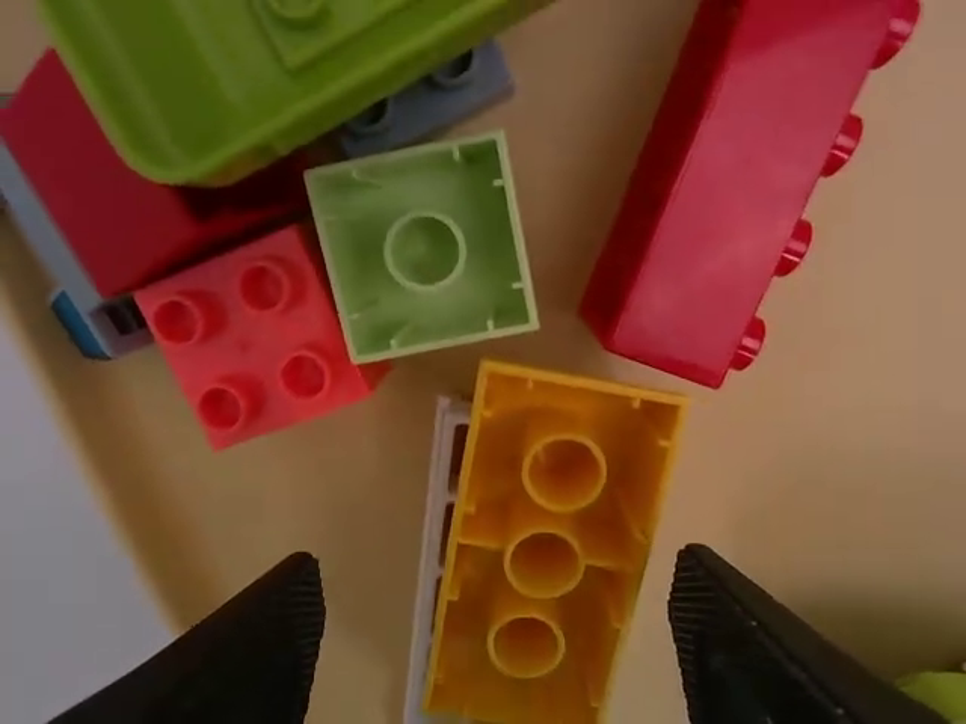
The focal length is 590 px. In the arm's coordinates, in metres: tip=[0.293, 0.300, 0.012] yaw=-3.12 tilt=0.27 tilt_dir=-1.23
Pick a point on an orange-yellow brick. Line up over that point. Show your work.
Orange-yellow brick: at (544, 566)
Going straight down, the gripper lands at: (501, 567)
Error right in the image ≈ 0.007 m
Error up in the image ≈ -0.001 m
Image right, in the arm's axes = (cos(yaw), sin(yaw)) = (cos(-3.12), sin(-3.12)) = (-1.000, -0.022)
Image up, in the arm's axes = (-sin(yaw), cos(yaw)) = (0.022, -1.000)
Move = error right × image right + error up × image up = 0.007 × (-1.000, -0.022) + (-0.001) × (0.022, -1.000) = (-0.007, 0.001) m
Target = tip + move = (0.293, 0.300) + (-0.007, 0.001) = (0.286, 0.301) m
Length of the move = √((-0.007)² + 0.001²) = 0.007 m
Lined up before moving (within 0.02 m)? 0.007 < 0.02, so yes
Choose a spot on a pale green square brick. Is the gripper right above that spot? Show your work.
Pale green square brick: at (424, 246)
Going straight down, the gripper lands at: (501, 567)
Error right in the image ≈ -0.013 m
Error up in the image ≈ 0.053 m
Image right, in the arm's axes = (cos(yaw), sin(yaw)) = (cos(-3.12), sin(-3.12)) = (-1.000, -0.022)
Image up, in the arm's axes = (-sin(yaw), cos(yaw)) = (0.022, -1.000)
Move = error right × image right + error up × image up = -0.013 × (-1.000, -0.022) + 0.053 × (0.022, -1.000) = (0.014, -0.053) m
Target = tip + move = (0.293, 0.300) + (0.014, -0.053) = (0.307, 0.247) m
Length of the move = √(0.014² + (-0.053)²) = 0.055 m
Lined up (within 0.02 m)? 0.055 ≥ 0.02, so no
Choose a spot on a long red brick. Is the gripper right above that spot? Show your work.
Long red brick: at (725, 181)
Going straight down, the gripper lands at: (501, 567)
Error right in the image ≈ 0.033 m
Error up in the image ≈ 0.061 m
Image right, in the arm's axes = (cos(yaw), sin(yaw)) = (cos(-3.12), sin(-3.12)) = (-1.000, -0.022)
Image up, in the arm's axes = (-sin(yaw), cos(yaw)) = (0.022, -1.000)
Move = error right × image right + error up × image up = 0.033 × (-1.000, -0.022) + 0.061 × (0.022, -1.000) = (-0.032, -0.062) m
Target = tip + move = (0.293, 0.300) + (-0.032, -0.062) = (0.261, 0.238) m
Length of the move = √((-0.032)² + (-0.062)²) = 0.070 m
Lined up (within 0.02 m)? 0.070 ≥ 0.02, so no
